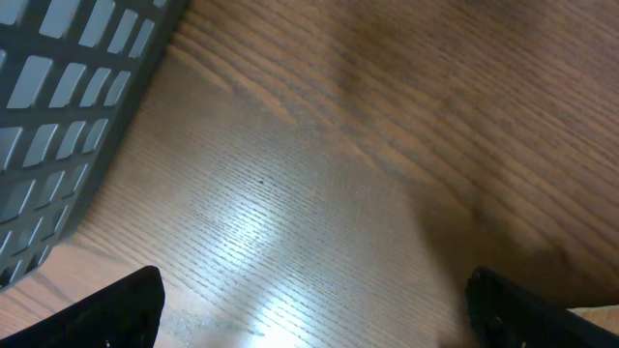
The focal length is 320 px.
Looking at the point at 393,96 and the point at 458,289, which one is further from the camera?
the point at 458,289

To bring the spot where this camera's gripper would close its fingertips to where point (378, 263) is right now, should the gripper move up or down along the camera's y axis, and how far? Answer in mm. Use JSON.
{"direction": "down", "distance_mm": 42}

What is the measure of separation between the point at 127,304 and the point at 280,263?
7.91 inches

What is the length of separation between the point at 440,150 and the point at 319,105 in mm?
102

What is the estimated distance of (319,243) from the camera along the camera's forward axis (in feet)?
0.88

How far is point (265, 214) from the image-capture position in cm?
26.7

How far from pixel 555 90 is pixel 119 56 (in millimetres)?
306

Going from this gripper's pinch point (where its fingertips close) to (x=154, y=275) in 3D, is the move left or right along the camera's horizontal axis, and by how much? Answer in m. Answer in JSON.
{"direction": "left", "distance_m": 0.045}

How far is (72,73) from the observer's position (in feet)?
0.51

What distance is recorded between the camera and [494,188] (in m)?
0.25

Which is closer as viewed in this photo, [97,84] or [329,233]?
[97,84]

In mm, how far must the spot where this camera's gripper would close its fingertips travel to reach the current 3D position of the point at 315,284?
189

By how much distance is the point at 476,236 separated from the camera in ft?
0.85

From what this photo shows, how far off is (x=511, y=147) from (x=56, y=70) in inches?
11.64

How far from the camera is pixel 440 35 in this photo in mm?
236

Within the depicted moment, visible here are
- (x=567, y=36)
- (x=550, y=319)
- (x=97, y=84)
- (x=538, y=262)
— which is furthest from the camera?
(x=538, y=262)

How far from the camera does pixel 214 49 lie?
9.77 inches

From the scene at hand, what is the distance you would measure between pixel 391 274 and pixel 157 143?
227mm

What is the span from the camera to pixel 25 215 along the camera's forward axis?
0.19 m

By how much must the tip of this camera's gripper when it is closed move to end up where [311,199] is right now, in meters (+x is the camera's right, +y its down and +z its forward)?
(0.001, -0.013, 0.167)

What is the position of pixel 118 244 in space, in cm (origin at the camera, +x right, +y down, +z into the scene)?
(-17.4, 6.2, 28.0)

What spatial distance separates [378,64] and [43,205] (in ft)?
0.82

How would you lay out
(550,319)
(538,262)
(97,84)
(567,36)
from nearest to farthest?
(550,319) < (97,84) < (567,36) < (538,262)

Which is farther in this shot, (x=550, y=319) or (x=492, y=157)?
(x=492, y=157)

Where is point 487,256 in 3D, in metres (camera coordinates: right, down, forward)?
(0.147, 0.068, 0.261)

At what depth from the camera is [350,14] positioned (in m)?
0.24

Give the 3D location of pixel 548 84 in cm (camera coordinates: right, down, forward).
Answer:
(18.1, -6.9, 23.7)
